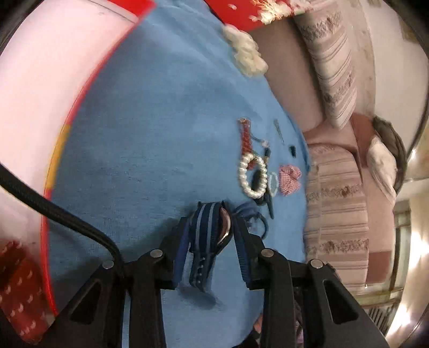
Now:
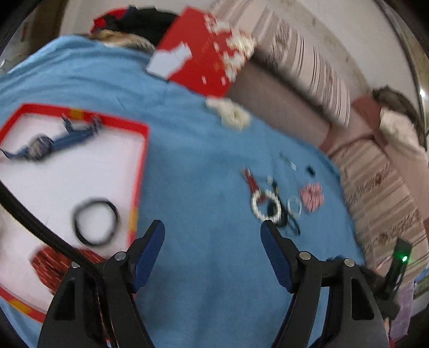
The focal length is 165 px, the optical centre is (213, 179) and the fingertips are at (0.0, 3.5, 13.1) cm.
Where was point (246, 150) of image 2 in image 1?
[250, 99]
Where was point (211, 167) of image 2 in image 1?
[210, 99]
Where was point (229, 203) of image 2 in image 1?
[218, 155]
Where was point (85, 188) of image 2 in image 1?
out of view
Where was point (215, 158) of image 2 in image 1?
[219, 90]
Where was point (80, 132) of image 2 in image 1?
out of view
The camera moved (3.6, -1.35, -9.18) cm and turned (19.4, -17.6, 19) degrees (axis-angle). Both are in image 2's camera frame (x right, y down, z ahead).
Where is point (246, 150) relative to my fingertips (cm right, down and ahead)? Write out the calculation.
Same point in image 1: (250, 99)
Lens distortion: large, but it has little effect on this depth
Without the rotation = (250, 99) rotated by (-19.4, 17.6, -19) degrees = (281, 140)
Disparity in x = 281 - 246 = 35 px
Pixels from centre = 281 - 213 = 68 px
Depth = (focal length · move right - pixels from centre · move ahead) / disparity = (165 · 3.6 - 68 · (-9.18)) / 35 = (594 - (-624.24)) / 35 = 1218.24 / 35 = 34.8 cm
Right of the camera ≈ 7.2 cm
Down from the camera ≈ -6.2 cm
Offset = (right, down, depth) - fingertips = (7.2, -6.2, 34.8) - (0.0, 3.5, 13.1) = (7.2, -9.7, 21.7) cm
Between the fingers? no
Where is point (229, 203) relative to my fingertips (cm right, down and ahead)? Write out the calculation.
Same point in image 1: (218, 155)
Lens distortion: small
Without the rotation = (218, 155) rotated by (-19.4, 17.6, -19) degrees = (271, 202)
Disparity in x = 271 - 229 = 42 px
Pixels from centre = 271 - 213 = 58 px
Depth = (focal length · move right - pixels from centre · move ahead) / disparity = (165 · 3.6 - 58 · (-9.18)) / 42 = (594 - (-532.44)) / 42 = 1126.44 / 42 = 26.8 cm
Right of the camera = (x - centre x) · depth / focal length = (229 - 213) · 26.8 / 165 = 2.6 cm
Down from the camera = (y - centre y) · depth / focal length = (203 - 179) · 26.8 / 165 = 3.9 cm
Offset = (right, down, depth) - fingertips = (2.6, 3.9, 26.8) - (0.0, 3.5, 13.1) = (2.6, 0.4, 13.7) cm
Between the fingers? no
